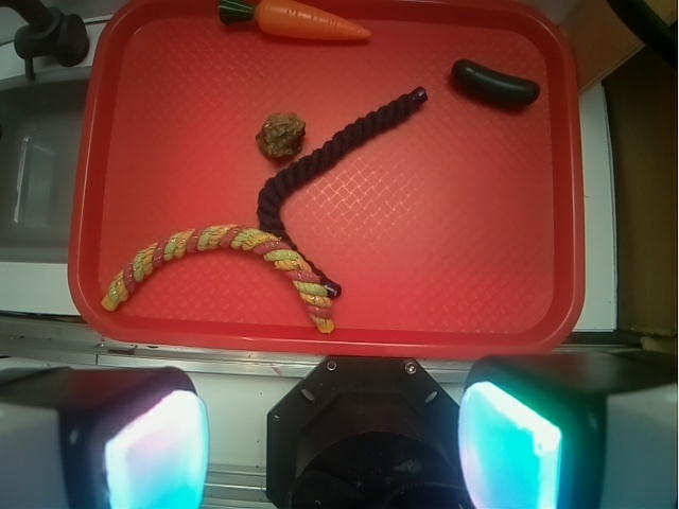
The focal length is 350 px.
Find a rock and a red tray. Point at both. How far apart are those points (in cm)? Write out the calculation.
Rock: pixel (280, 135), depth ~ 26.2 cm
Red tray: pixel (96, 159), depth ~ 29.0 cm
Gap across the image ~ 16.4 cm
Depth gap = 29.0 - 26.2 = 2.8 cm
Straight-line distance = sqrt(gap across the image**2 + depth gap**2) = sqrt(16.4**2 + 2.8**2) = 16.6 cm
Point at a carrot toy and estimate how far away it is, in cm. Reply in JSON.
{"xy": [296, 18], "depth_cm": 27.8}
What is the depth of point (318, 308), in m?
0.258
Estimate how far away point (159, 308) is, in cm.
28.4
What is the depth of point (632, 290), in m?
0.260
